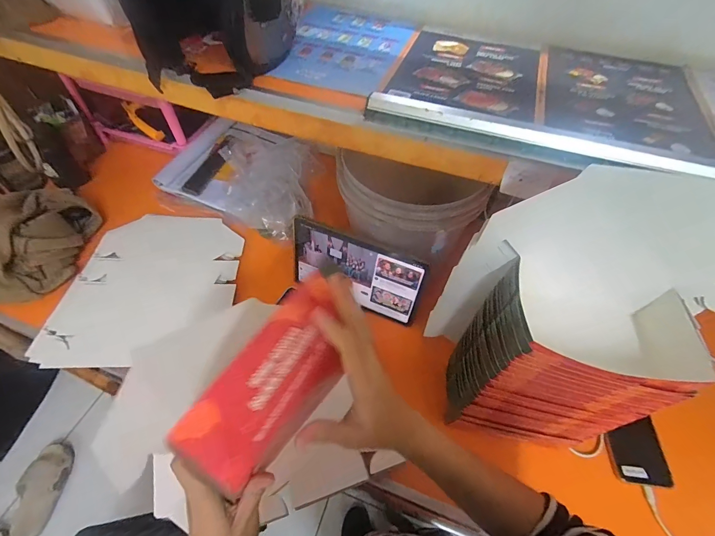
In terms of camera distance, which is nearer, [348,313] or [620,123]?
[348,313]

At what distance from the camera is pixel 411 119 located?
0.417 metres

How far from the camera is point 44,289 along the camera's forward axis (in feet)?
2.066

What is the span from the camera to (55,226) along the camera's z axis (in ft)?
2.188

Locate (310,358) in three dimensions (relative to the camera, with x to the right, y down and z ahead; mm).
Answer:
(-40, 77, 285)

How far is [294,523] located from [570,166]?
127.4 cm

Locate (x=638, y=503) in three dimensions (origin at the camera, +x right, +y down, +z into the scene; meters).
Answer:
(0.407, 0.342, 0.485)

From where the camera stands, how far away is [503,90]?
0.493m

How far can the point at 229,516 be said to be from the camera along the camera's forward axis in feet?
0.901

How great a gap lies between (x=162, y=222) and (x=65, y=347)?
0.320 metres

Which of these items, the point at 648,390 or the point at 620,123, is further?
the point at 620,123

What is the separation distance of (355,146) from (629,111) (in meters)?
0.381

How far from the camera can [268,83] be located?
1.572ft

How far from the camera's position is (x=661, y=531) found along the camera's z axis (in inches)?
18.50

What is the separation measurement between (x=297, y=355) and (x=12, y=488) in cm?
162.1

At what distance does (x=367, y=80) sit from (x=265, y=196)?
1.002 feet

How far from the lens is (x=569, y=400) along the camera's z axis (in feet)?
1.270

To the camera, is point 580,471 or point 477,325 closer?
point 477,325

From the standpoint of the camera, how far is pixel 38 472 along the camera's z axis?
1129mm

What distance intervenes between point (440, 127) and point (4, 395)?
1.725m

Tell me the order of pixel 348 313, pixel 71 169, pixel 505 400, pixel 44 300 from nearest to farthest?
pixel 348 313, pixel 505 400, pixel 44 300, pixel 71 169

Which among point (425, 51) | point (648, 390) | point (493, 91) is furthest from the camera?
point (425, 51)

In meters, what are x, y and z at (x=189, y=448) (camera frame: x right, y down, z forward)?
(-0.112, 0.121, 0.223)
